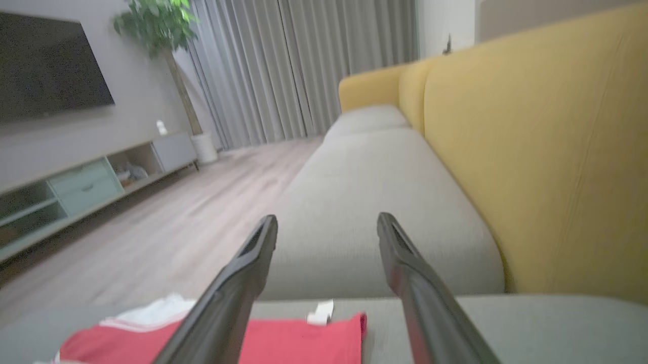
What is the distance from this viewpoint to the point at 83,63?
2.023 meters

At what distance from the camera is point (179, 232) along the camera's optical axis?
1.531 meters

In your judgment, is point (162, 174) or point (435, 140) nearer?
point (435, 140)

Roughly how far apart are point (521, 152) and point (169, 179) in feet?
10.619

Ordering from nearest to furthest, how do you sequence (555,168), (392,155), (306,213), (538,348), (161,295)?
(538,348)
(555,168)
(306,213)
(392,155)
(161,295)

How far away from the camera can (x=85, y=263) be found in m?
1.392

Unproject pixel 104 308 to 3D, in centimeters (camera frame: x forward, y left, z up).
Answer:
(43.7, 40.1, -19.4)

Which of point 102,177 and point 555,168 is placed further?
point 102,177

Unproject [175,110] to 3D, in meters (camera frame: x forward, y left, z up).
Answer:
(3.066, 1.850, 1.142)

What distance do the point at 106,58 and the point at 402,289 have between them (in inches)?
132.11

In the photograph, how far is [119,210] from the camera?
2189mm

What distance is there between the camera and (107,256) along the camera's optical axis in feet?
4.637

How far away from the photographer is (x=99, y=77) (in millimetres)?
2159

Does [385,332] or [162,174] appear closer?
[385,332]

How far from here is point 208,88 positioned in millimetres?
3570

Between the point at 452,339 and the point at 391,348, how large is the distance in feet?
0.823

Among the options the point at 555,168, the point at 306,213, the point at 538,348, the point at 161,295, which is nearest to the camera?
the point at 538,348

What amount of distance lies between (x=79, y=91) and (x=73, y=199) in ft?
3.276

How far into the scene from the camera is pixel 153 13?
93.97 inches

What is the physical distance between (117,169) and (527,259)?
2.973 meters

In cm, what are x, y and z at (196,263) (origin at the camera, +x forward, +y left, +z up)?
(117.8, 60.8, -29.2)

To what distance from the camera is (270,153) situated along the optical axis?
10.092 feet

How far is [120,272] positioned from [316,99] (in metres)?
2.938
